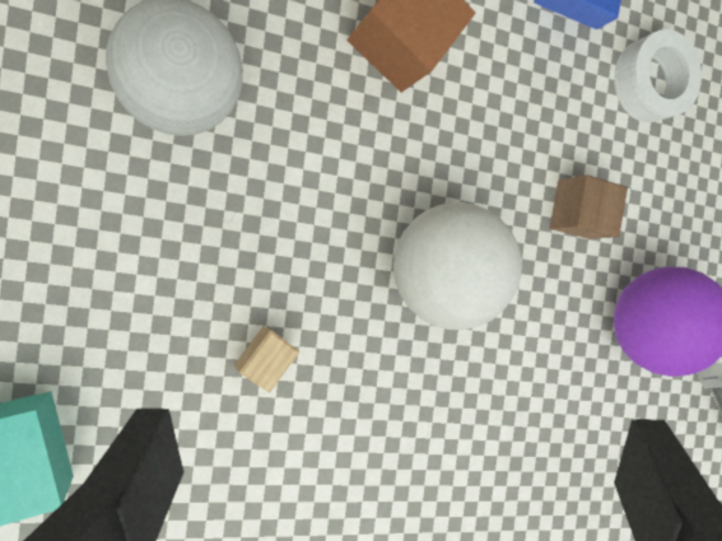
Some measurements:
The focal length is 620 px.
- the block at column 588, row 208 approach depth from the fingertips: 247 mm
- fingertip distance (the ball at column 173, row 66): 198 mm
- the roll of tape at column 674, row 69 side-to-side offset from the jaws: 172 mm right
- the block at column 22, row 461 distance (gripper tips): 201 mm
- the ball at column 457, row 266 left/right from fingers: 26 mm right
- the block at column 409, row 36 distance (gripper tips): 240 mm
